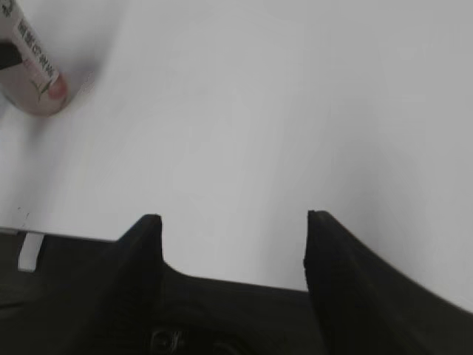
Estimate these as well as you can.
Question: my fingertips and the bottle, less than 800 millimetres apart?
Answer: Yes

